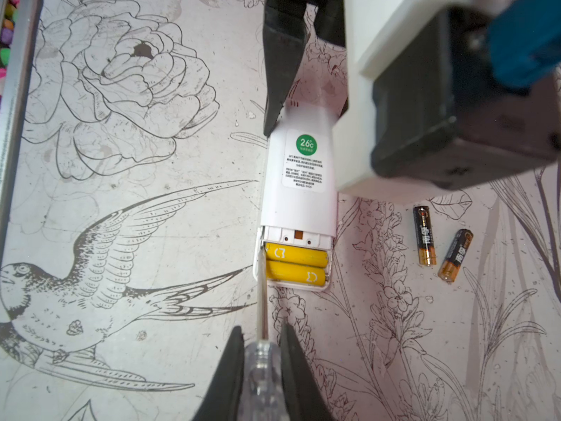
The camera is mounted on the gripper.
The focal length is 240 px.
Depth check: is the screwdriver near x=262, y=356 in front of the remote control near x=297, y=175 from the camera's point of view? Yes.
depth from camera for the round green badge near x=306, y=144 Roughly 0.171 m.
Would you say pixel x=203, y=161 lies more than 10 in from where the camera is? No.
